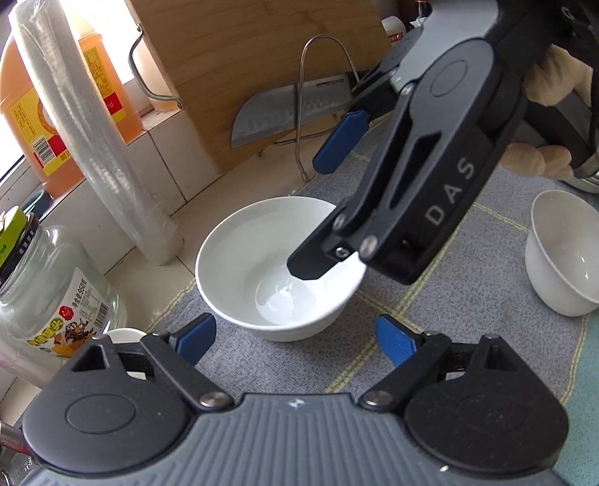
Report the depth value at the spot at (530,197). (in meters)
0.22 m
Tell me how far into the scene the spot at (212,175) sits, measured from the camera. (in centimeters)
34 cm
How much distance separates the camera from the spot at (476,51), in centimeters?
5 cm
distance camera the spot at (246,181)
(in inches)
13 in
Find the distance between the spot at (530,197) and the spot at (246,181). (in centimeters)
34 cm
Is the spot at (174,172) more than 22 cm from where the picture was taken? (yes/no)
yes
